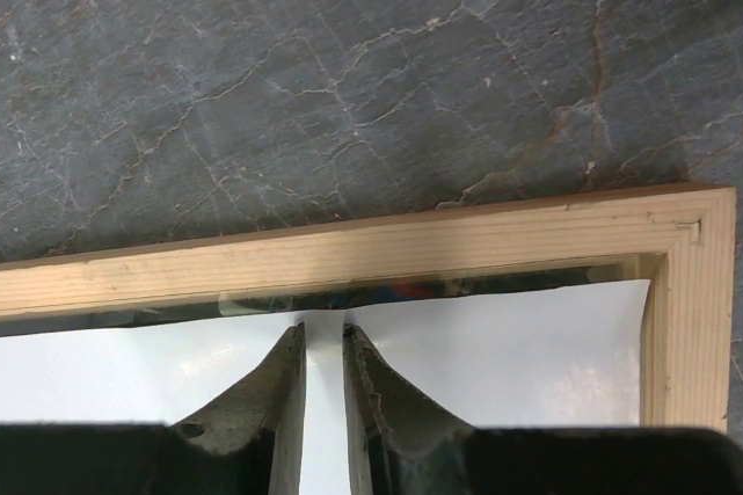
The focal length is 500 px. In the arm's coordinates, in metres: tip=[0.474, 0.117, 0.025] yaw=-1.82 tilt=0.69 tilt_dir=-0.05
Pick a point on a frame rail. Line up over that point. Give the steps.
Frame rail: at (304, 261)
Going straight down, the gripper lands at: (327, 328)
Gap right in the image ≈ -0.004 m
Gap up in the image ≈ 0.024 m
Image right, in the arm's axes = (cos(yaw), sin(yaw)) = (cos(-1.82), sin(-1.82)) = (-0.247, -0.969)
Image up, in the arm's axes = (-sin(yaw), cos(yaw)) = (0.969, -0.247)
Move = gap right × image right + gap up × image up = -0.004 × (-0.247, -0.969) + 0.024 × (0.969, -0.247) = (0.024, -0.002) m
Goal = tip + move = (0.474, 0.117) + (0.024, -0.002) = (0.498, 0.115) m
Distance to move = √(0.024² + (-0.002)²) = 0.024 m
Lined up already (within 0.02 m)? 0.024 ≥ 0.02, so no
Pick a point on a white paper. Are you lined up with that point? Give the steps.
White paper: at (512, 349)
Going straight down, the gripper lands at: (327, 328)
Gap right in the image ≈ 0.057 m
Gap up in the image ≈ -0.004 m
Image right, in the arm's axes = (cos(yaw), sin(yaw)) = (cos(-1.82), sin(-1.82)) = (-0.247, -0.969)
Image up, in the arm's axes = (-sin(yaw), cos(yaw)) = (0.969, -0.247)
Move = gap right × image right + gap up × image up = 0.057 × (-0.247, -0.969) + (-0.004) × (0.969, -0.247) = (-0.018, -0.054) m
Goal = tip + move = (0.474, 0.117) + (-0.018, -0.054) = (0.456, 0.063) m
Distance to move = √((-0.018)² + (-0.054)²) = 0.057 m
Lined up (within 0.02 m)? 0.057 ≥ 0.02, so no
